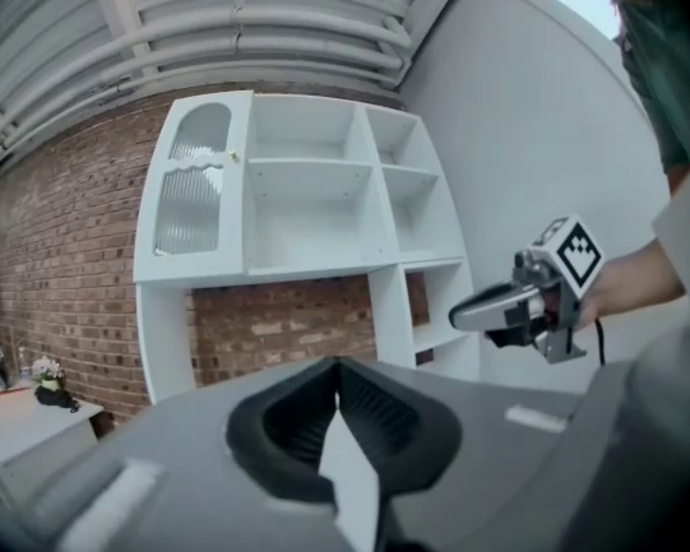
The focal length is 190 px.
Can you tell me whether the spot at x=296, y=200 or the spot at x=254, y=179 is closer to the camera? -> the spot at x=254, y=179
am i right that the spot at x=309, y=349 is further from camera than the spot at x=161, y=221
(yes/no) -> yes
Does the spot at x=494, y=323 appear deeper in the image than the plain grey wall located at x=487, y=129? (yes/no) -> no
How much distance lies between the spot at x=309, y=349 and the plain grey wall located at x=487, y=129, point to point? -> ~54.3 in
What depth does the camera see the spot at x=290, y=87 at? -> ~35.4 in
